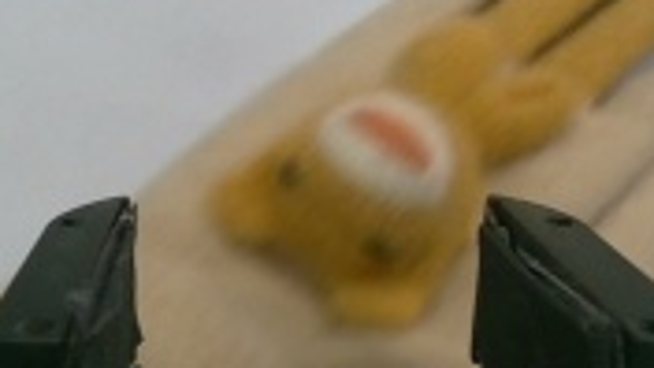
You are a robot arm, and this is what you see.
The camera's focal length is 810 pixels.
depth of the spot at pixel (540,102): 16 cm
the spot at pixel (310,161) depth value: 13 cm
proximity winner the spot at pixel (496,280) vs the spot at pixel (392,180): the spot at pixel (496,280)
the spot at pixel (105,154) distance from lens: 17 cm
